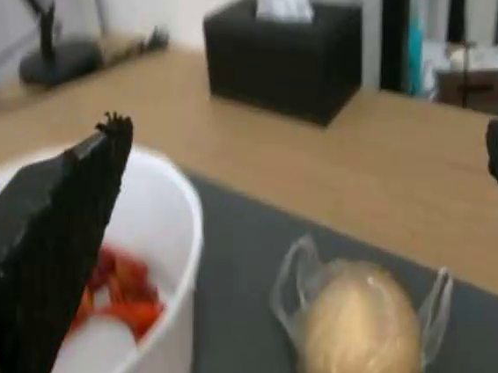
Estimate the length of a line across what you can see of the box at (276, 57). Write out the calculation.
True size ≈ 22.2 cm
Edge pixels: (206, 49), (360, 68)
Apparent size = sqrt((360 - 206)^2 + (68 - 49)^2) = 155 px
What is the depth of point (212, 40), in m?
0.62
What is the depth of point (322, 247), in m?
0.40
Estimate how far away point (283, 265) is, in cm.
37.2
